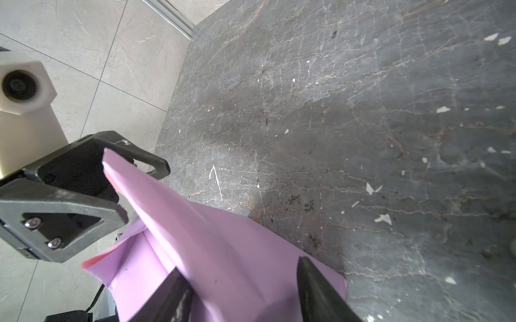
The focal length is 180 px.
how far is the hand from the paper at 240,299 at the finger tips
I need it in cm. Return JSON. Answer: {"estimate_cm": 2.4}
